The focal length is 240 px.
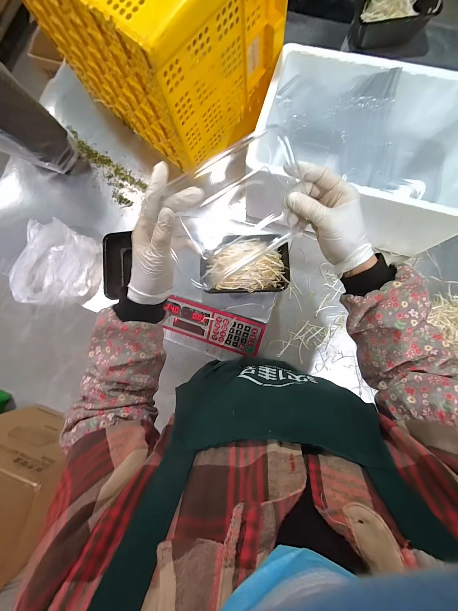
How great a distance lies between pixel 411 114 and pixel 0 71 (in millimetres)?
929

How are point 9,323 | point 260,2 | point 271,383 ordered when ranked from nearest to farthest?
point 271,383 < point 260,2 < point 9,323

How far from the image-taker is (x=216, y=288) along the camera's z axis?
1.580ft

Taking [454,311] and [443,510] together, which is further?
[454,311]

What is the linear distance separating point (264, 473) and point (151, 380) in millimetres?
196

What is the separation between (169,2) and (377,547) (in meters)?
0.68

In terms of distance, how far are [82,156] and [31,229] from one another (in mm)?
276

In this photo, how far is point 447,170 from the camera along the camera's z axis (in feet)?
1.85

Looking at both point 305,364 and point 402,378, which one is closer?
point 402,378

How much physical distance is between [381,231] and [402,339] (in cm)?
38.0

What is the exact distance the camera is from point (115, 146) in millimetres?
739

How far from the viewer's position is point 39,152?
24.77 inches

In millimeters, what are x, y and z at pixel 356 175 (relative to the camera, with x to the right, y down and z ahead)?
(321, -329, 593)

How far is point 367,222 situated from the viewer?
1.865 feet

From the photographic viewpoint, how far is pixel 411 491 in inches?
8.29

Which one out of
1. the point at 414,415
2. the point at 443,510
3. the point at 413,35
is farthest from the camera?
the point at 413,35

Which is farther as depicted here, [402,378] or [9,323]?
[9,323]

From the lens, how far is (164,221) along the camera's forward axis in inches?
9.21

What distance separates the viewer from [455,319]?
0.58 meters

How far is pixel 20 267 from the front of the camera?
651mm

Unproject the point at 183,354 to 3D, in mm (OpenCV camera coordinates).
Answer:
(-286, 309, 1470)

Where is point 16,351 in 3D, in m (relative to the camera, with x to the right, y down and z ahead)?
(-1.365, 0.297, 1.507)

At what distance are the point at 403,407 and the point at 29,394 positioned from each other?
195.3 cm
